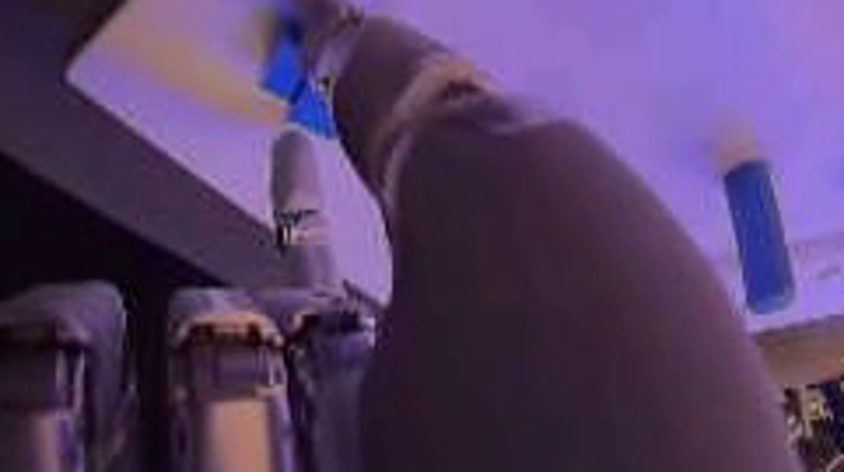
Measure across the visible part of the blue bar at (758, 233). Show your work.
Actual size ≈ 3.8 cm
Edge pixels: (744, 162), (773, 309)
Size in the image = √((773 - 744)² + (309 - 162)²) = 150 px
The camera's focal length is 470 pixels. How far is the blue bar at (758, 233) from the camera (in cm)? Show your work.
Depth = focal length × actual size / size in the image = 470 × 3.8 / 150 = 11.9 cm
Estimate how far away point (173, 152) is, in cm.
16.3
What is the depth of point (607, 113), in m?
0.117
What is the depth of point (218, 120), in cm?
14.7
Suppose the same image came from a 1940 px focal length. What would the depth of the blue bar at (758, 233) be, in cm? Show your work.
Depth = focal length × actual size / size in the image = 1940 × 3.8 / 150 = 49.1 cm
